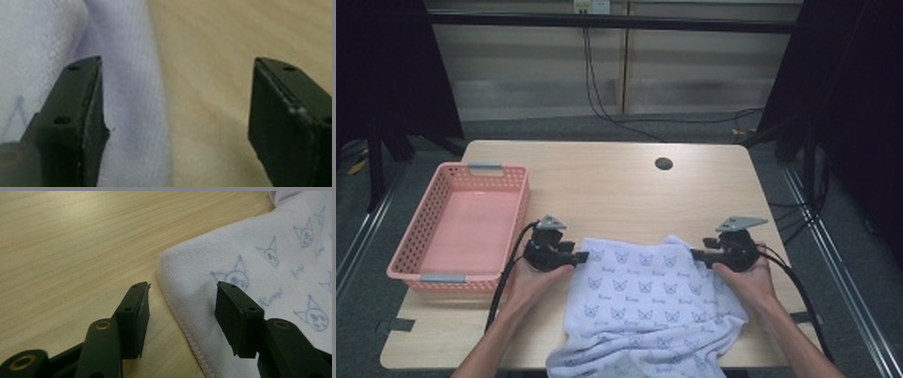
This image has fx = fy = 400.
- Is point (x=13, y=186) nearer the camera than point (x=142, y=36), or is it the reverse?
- Closer: point (x=13, y=186)
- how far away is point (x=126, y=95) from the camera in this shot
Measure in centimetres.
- It's 11.4cm away.
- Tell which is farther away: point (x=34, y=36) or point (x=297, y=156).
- Point (x=34, y=36) is further away.
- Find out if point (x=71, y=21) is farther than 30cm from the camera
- No.
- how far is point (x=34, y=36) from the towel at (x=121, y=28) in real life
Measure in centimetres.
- Estimated: 2.8cm.
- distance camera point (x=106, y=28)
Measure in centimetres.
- It's roughly 12.9cm from the lens.
